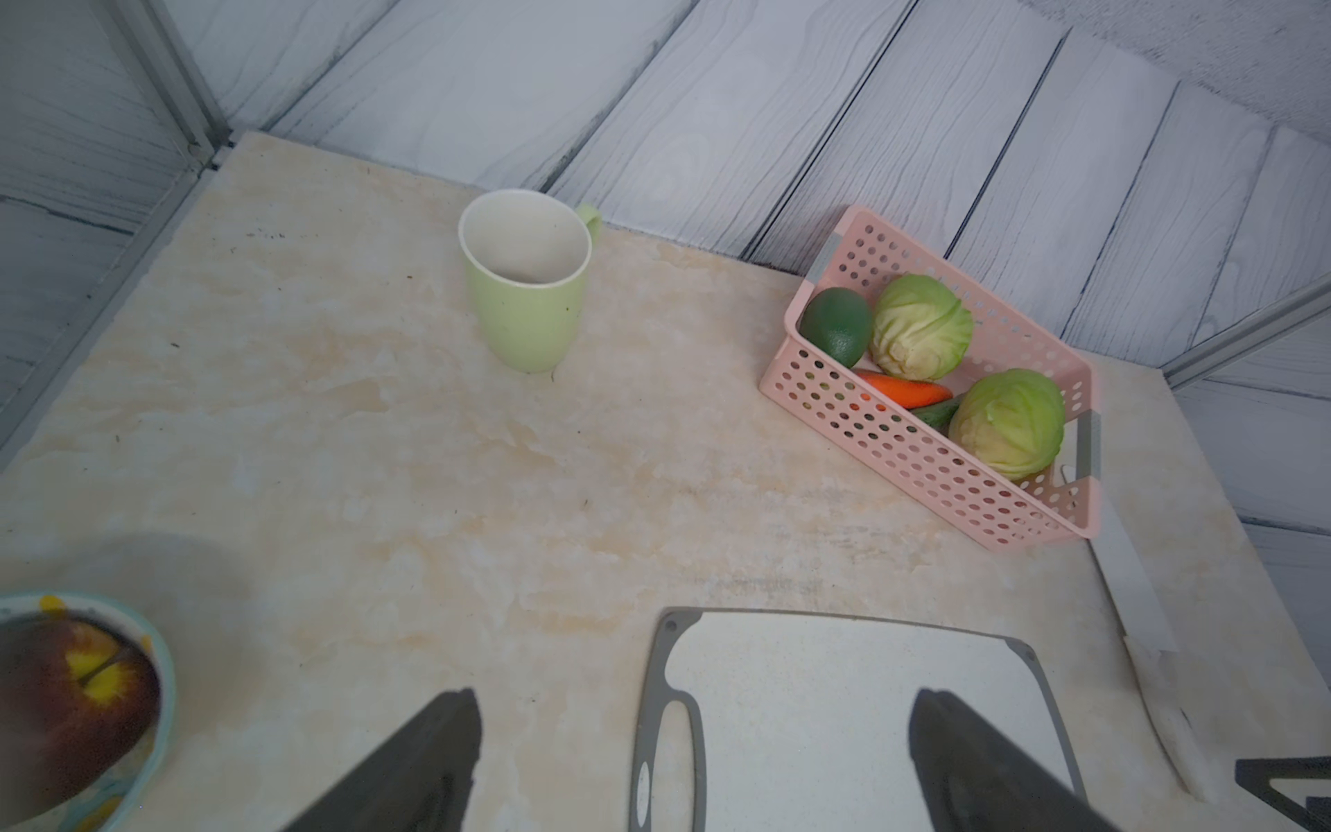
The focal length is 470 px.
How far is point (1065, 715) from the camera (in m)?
0.371
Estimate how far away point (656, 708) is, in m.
0.288
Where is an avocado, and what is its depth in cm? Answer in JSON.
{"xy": [836, 324], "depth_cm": 40.4}
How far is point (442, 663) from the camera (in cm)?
26.8
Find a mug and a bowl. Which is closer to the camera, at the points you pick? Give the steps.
Mug: at (525, 317), depth ≈ 30.2 cm
Bowl: at (161, 670), depth ≈ 20.1 cm
Depths: 20.1 < 30.2
Answer: bowl
